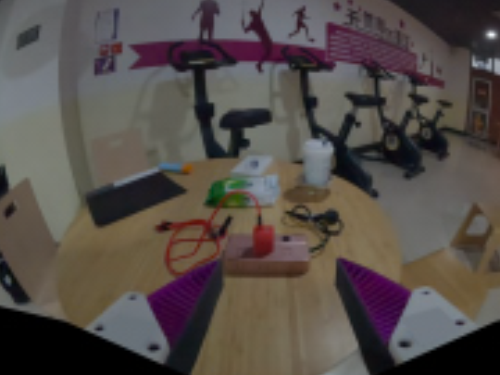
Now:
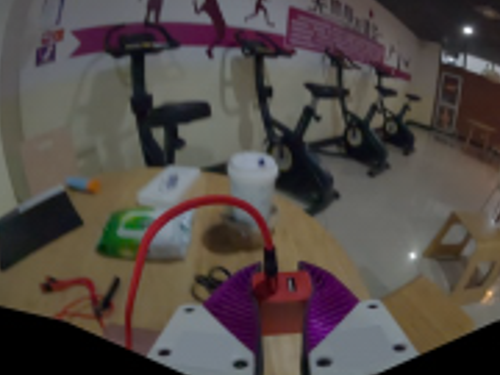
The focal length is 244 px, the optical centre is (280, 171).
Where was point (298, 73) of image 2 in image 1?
[338, 85]
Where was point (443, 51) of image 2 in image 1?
[473, 56]
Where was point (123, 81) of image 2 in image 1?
[183, 92]
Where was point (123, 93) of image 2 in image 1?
[183, 102]
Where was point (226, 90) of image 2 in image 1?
[275, 100]
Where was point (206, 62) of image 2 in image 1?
[257, 76]
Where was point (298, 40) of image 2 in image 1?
[337, 53]
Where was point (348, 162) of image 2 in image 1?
[386, 166]
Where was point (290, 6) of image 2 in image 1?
[327, 22]
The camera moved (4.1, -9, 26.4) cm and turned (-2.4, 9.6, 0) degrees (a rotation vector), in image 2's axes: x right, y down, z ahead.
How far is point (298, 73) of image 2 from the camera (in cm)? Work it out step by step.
In image 1: (338, 85)
Lens distortion: too large to triangulate
Estimated depth ≈ 279.4 cm
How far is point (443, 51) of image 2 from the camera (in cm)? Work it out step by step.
In image 1: (473, 56)
Lens distortion: too large to triangulate
Estimated depth ≈ 531.2 cm
